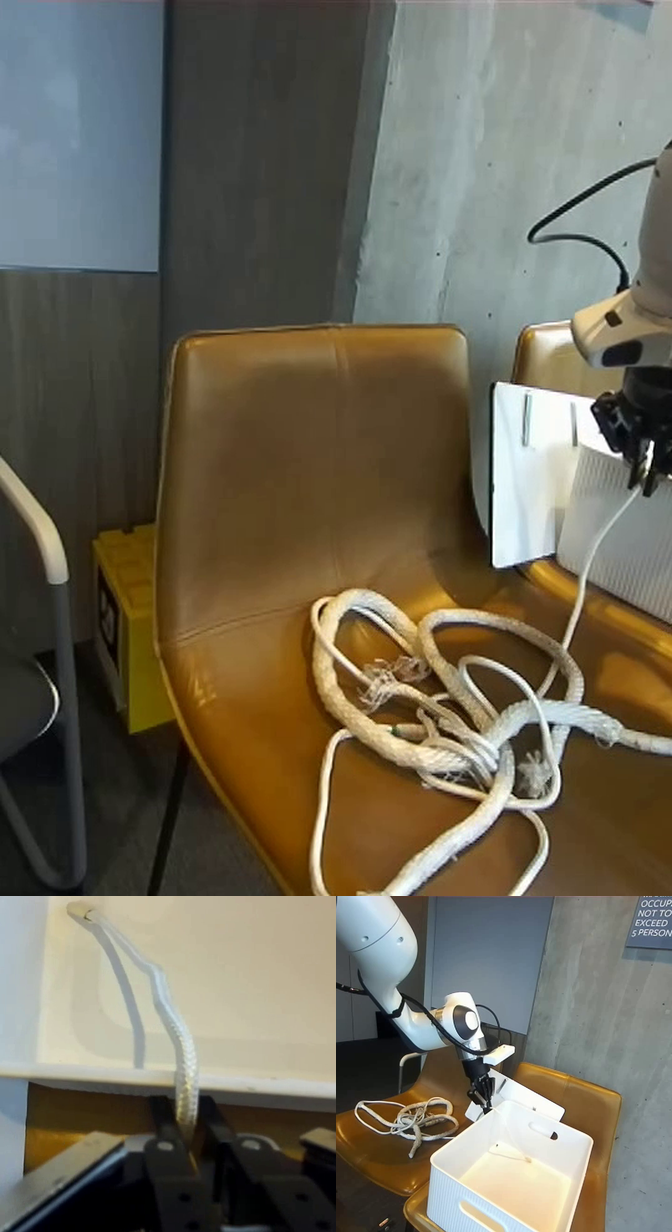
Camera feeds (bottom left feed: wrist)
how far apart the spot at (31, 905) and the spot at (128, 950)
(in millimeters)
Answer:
They're about 74 mm apart.
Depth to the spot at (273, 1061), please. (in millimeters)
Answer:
I'd estimate 328 mm.
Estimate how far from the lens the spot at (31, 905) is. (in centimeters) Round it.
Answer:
Close to 29 cm.
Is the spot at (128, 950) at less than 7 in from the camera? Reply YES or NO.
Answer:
NO.
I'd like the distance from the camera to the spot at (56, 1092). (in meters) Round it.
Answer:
The camera is 0.31 m from the spot at (56, 1092).
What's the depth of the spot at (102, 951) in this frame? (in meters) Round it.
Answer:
The camera is 0.33 m from the spot at (102, 951).
